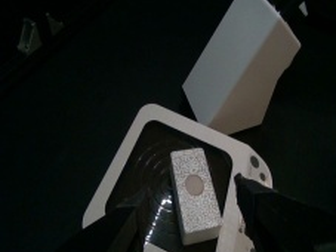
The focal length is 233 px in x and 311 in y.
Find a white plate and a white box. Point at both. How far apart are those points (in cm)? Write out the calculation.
White plate: pixel (136, 154), depth ≈ 25.3 cm
White box: pixel (244, 56), depth ≈ 29.9 cm
Offset across the image ≈ 16.0 cm
Depth offset = 29.9 - 25.3 = 4.6 cm
Straight-line distance = sqrt(offset across the image^2 + depth offset^2) = sqrt(16.0^2 + 4.6^2) = 16.6 cm
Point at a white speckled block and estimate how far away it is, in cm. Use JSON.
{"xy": [197, 196], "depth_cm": 21.9}
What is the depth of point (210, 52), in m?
0.340
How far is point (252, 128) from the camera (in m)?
0.379
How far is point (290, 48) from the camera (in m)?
0.307
